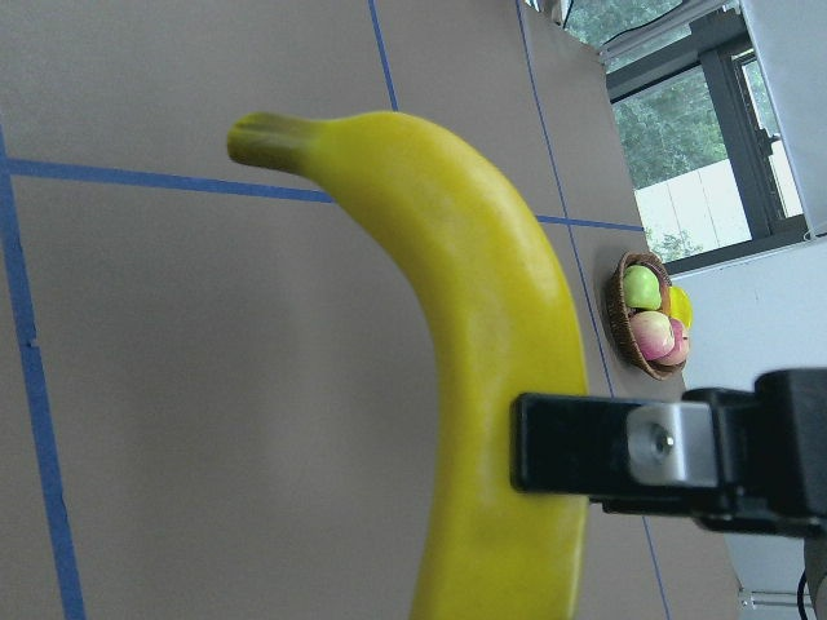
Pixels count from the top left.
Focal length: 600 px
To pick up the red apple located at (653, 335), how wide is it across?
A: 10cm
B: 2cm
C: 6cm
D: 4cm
C
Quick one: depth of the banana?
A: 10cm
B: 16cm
B
